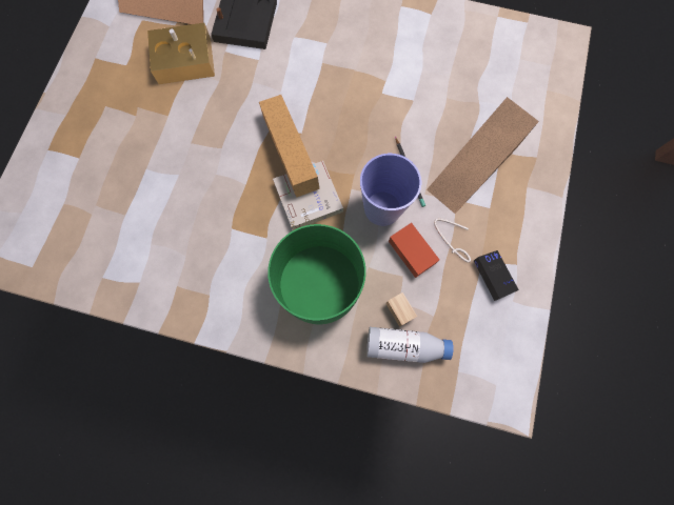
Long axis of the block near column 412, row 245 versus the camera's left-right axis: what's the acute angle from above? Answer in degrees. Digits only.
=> 56
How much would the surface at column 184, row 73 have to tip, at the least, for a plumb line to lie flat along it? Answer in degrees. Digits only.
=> 0
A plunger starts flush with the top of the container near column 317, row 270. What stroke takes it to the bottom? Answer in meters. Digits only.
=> 0.10
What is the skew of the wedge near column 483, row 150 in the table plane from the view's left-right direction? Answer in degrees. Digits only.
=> 46
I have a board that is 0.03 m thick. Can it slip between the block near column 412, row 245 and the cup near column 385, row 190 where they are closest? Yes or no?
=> No
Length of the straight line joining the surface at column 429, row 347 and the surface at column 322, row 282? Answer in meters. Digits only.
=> 0.20
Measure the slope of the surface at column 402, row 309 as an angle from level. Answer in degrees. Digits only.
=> 0
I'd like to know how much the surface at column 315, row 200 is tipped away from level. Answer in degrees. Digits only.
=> 0
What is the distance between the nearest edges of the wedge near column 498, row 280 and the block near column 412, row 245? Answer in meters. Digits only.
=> 0.06
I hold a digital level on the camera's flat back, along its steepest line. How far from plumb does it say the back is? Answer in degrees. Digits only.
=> 75
